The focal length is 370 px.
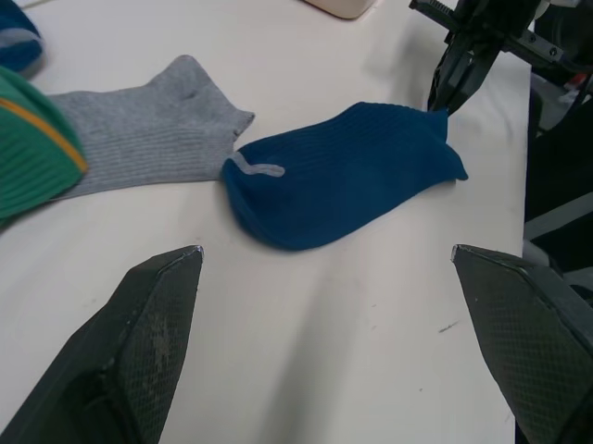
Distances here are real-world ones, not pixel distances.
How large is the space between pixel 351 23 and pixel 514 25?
17.7cm

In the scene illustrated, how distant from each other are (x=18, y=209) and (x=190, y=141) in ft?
0.304

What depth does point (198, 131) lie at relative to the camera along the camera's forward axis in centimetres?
22.4

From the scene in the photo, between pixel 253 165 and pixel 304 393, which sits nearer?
pixel 304 393

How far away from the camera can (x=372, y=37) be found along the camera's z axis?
38.2cm

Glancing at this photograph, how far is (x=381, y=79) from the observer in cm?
33.4

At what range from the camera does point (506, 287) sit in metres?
0.076

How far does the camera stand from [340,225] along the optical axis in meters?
0.214

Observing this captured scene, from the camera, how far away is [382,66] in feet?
1.146

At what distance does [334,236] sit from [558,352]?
0.491ft

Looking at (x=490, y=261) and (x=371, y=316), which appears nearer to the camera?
(x=490, y=261)

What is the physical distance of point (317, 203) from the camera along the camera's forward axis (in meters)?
0.216

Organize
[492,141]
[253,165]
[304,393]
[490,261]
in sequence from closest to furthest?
[490,261], [304,393], [253,165], [492,141]

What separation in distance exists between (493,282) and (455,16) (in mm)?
274

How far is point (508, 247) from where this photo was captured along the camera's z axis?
0.832 feet

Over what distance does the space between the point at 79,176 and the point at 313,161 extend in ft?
0.424

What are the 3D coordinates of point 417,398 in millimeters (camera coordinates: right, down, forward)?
(59, 86, 177)

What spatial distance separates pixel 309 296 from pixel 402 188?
101 millimetres

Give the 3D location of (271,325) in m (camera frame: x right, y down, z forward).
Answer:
(-0.012, 0.051, 0.179)

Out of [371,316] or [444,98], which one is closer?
[371,316]

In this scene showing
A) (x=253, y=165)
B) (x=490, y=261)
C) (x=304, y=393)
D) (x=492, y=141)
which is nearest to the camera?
(x=490, y=261)

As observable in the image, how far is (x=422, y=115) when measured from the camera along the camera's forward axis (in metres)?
0.258

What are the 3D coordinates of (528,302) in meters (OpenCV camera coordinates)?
(0.044, 0.015, 0.069)
